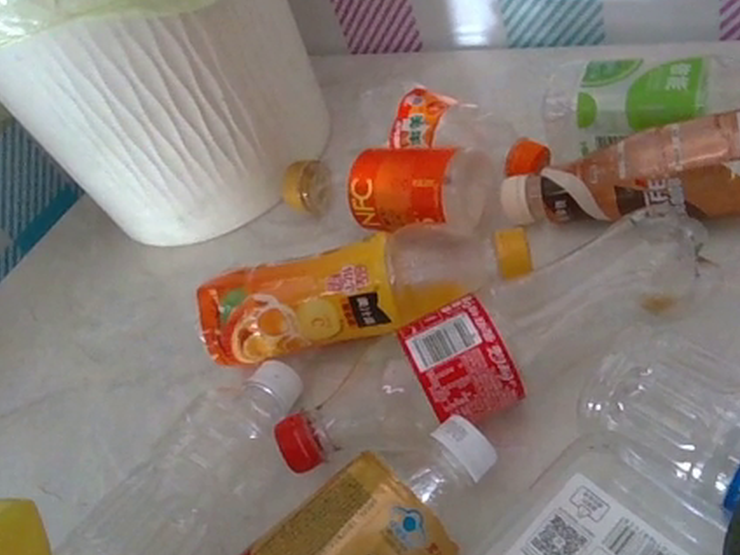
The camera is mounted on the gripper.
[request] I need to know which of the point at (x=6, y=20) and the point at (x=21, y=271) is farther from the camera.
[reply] the point at (x=21, y=271)
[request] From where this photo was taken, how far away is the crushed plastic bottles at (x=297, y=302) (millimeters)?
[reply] 407 millimeters
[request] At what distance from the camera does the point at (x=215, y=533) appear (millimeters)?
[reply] 380 millimeters
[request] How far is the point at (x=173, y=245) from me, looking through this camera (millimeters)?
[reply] 576 millimeters
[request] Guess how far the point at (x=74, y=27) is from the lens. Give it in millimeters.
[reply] 417 millimeters
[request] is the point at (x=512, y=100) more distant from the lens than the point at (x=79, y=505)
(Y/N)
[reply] Y
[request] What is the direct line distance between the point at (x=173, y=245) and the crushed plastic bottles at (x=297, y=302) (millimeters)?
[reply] 212 millimeters
